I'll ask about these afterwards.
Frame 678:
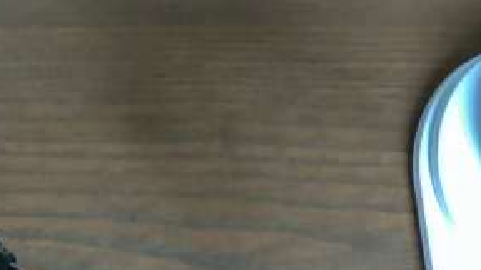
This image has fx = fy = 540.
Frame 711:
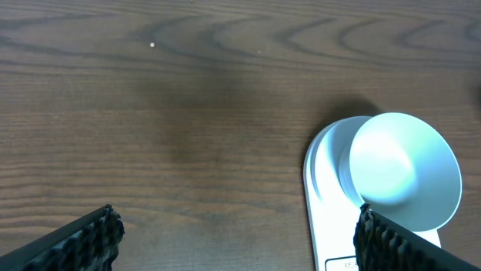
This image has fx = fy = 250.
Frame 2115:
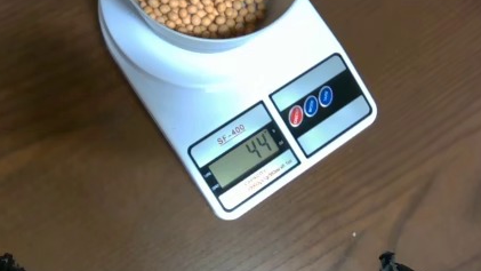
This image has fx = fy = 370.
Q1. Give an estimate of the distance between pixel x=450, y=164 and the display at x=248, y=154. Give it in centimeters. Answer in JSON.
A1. {"estimate_cm": 17.7}

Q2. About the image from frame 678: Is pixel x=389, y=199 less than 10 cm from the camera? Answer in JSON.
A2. {"estimate": false}

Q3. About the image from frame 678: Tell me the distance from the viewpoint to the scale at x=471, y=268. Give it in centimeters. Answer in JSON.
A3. {"estimate_cm": 28.1}

